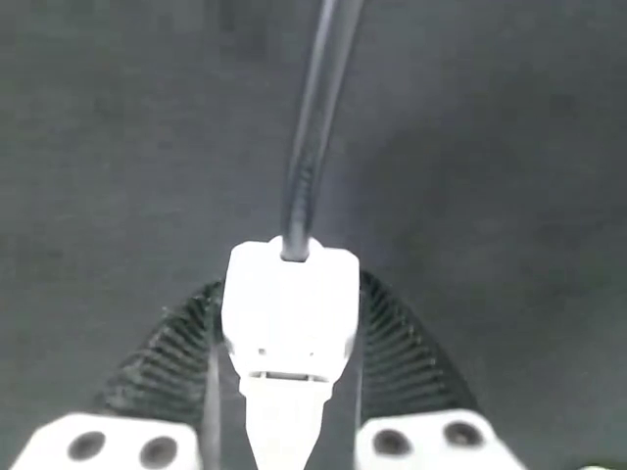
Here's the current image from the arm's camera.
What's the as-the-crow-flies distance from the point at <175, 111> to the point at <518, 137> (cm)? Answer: I get 11.3 cm.
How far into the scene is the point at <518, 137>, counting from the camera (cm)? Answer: The depth is 14.8 cm.
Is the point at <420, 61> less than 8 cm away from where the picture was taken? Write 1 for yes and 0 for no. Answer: 0
